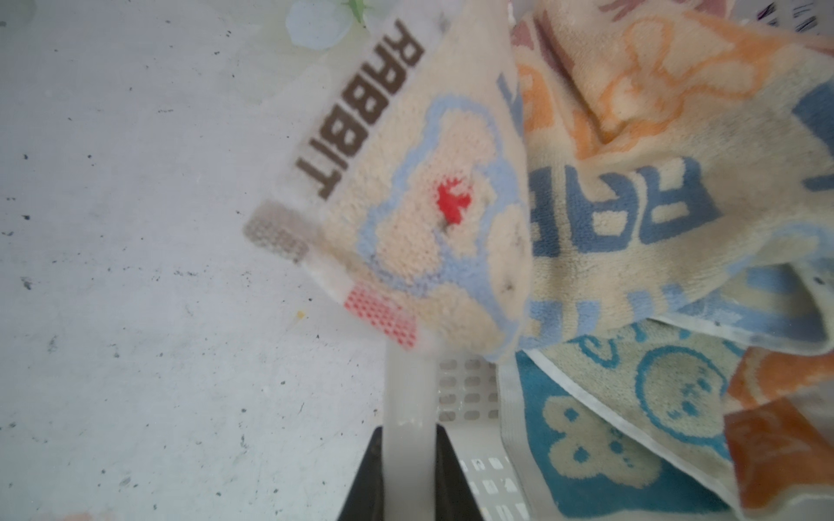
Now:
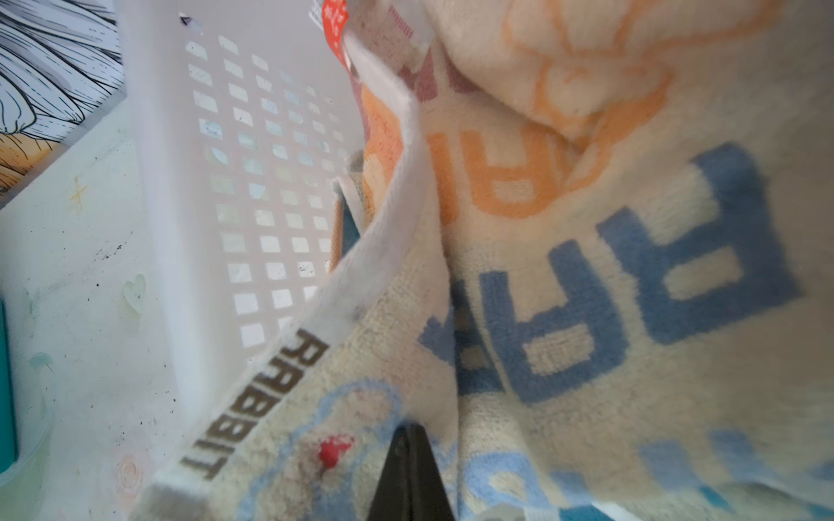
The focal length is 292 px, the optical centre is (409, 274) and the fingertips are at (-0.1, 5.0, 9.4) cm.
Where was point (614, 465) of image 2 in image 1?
[614, 302]
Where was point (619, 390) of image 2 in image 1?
[621, 263]
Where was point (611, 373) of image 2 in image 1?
[620, 251]
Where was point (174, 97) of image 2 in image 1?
out of view
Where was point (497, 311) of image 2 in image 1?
[574, 190]
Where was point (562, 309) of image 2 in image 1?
[615, 201]
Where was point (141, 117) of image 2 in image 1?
out of view
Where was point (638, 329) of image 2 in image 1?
[637, 231]
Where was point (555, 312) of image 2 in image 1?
[610, 202]
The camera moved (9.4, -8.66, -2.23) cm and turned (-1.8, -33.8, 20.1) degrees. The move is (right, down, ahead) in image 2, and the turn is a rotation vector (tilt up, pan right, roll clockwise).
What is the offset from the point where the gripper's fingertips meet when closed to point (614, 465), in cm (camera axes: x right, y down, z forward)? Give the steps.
Same point in image 1: (614, 302)
Lens distortion: small
Corrected for the turn = (614, 302) rotated by (1.8, 33.8, -20.1) degrees = (1149, 102)
Parallax in x = 1149 − 614 = 535 px
Pixels from centre = 1149 − 409 = 740 px
Depth = (focal length × move right − pixels from centre × move ahead) / parallax = (292 × 9.4 − 740 × (-2.23)) / 535 = (2744.8 − (-1650.2)) / 535 = 4395 / 535 = 8.2 cm
Right of the camera ≈ 5.8 cm
Down from the camera ≈ 5.0 cm
From the fingertips = (right, down, depth) − fingertips = (5.8, 5.0, 8.2) − (-0.1, 5.0, 9.4) = (5.9, 0.0, -1.2) cm
Between the fingers? no
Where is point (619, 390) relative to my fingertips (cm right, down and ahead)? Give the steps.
Same point in image 1: (621, 263)
Lens distortion: small
Corrected for the turn = (621, 263) rotated by (1.8, 33.8, -20.1) degrees = (1138, 11)
Parallax in x = 1138 − 619 = 519 px
Pixels from centre = 1138 − 409 = 729 px
Depth = (focal length × move right − pixels from centre × move ahead) / parallax = (292 × 9.4 − 729 × (-2.23)) / 519 = (2744.8 − (-1625.67)) / 519 = 4370.47 / 519 = 8.4 cm
Right of the camera ≈ 6.1 cm
Down from the camera ≈ 3.1 cm
From the fingertips = (right, down, depth) − fingertips = (6.1, 3.1, 8.4) − (-0.1, 5.0, 9.4) = (6.2, -1.9, -1.0) cm
Between the fingers? no
